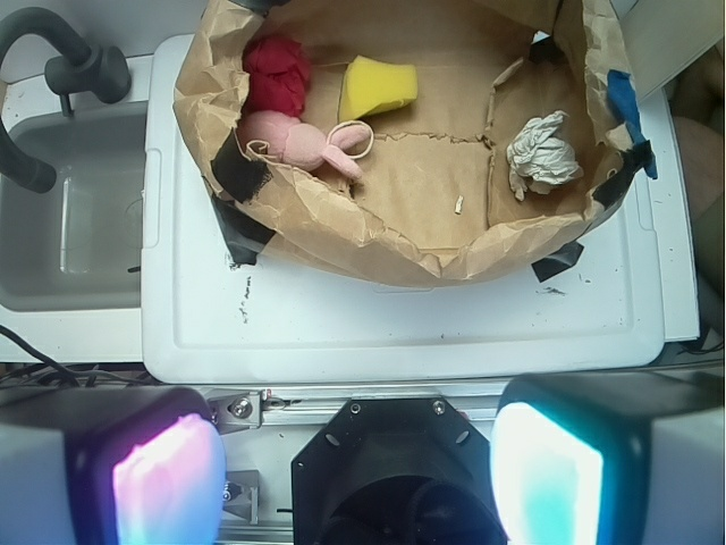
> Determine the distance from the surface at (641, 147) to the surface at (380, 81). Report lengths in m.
0.168 m
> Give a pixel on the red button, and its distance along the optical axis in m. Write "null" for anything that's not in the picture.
null
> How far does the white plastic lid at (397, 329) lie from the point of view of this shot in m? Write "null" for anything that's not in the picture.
0.273 m
